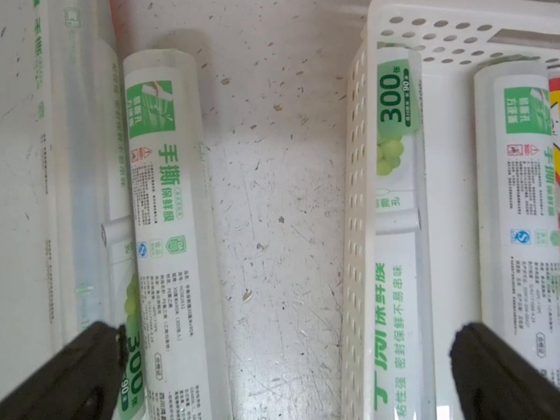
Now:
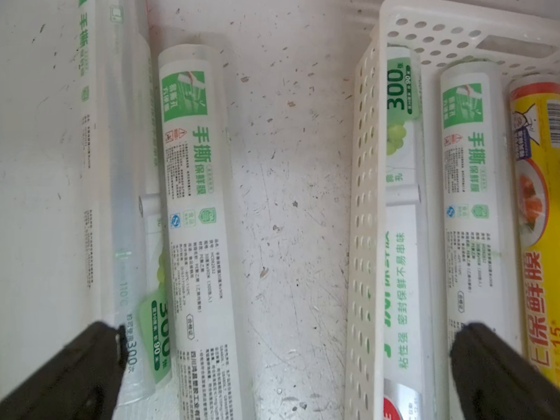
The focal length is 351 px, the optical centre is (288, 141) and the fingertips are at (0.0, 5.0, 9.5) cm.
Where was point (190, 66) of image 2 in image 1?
[156, 75]
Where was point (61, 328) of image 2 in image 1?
[33, 355]
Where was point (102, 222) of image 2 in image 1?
[61, 253]
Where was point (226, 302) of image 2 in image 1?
[197, 339]
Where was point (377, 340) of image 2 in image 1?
[366, 381]
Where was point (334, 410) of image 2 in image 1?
out of view
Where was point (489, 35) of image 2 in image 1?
[502, 29]
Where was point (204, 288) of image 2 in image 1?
[173, 326]
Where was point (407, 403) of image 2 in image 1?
out of view
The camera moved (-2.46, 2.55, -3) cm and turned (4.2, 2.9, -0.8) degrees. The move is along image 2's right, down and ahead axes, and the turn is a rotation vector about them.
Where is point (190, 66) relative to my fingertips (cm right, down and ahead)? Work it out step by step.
Same point in image 1: (156, 75)
Lens distortion: small
With the camera's turn undone = (156, 75) rotated by (-4.2, -2.9, 0.8) degrees = (138, 98)
Parallax in x = 138 - 190 = -52 px
Pixels from centre = 138 - 288 = -150 px
Depth = (focal length × move right - pixels from centre × move ahead) / parallax = (351 × (-2.46) - (-150) × (-3)) / (-52) = (-863.46 - 450) / (-52) = -1313.46 / (-52) = 25.3 cm
Right of the camera ≈ -7.1 cm
Down from the camera ≈ -5.0 cm
From the fingertips = (right, down, depth) - fingertips = (-7.1, -5.0, 25.3) - (0.0, 5.0, 9.5) = (-7.1, -10.0, 15.8) cm
Between the fingers? no
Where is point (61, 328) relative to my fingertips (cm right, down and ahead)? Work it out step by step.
Same point in image 1: (33, 355)
Lens distortion: small
With the camera's turn undone = (33, 355) rotated by (-4.2, -2.9, 0.8) degrees = (-13, 398)
Parallax in x = -13 - 61 = -74 px
Pixels from centre = -13 - 288 = -301 px
Depth = (focal length × move right - pixels from centre × move ahead) / parallax = (351 × (-2.46) - (-301) × (-3)) / (-74) = (-863.46 - 903) / (-74) = -1766.46 / (-74) = 23.9 cm
Right of the camera ≈ -15.5 cm
Down from the camera ≈ 12.0 cm
From the fingertips = (right, down, depth) - fingertips = (-15.5, 12.0, 23.9) - (0.0, 5.0, 9.5) = (-15.5, 7.0, 14.4) cm
Between the fingers? no
